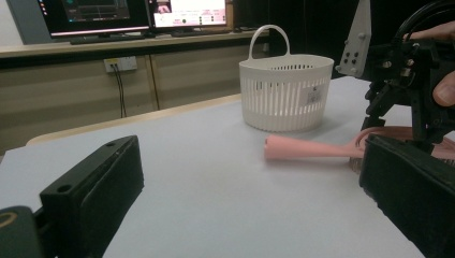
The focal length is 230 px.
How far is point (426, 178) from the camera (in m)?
0.063
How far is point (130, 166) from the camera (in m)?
0.081
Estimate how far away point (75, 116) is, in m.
1.315
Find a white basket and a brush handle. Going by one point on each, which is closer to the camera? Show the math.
White basket: pixel (284, 81), depth ≈ 32.9 cm
Brush handle: pixel (283, 147), depth ≈ 28.3 cm
Compare the depths: 28.3 < 32.9
Answer: brush handle
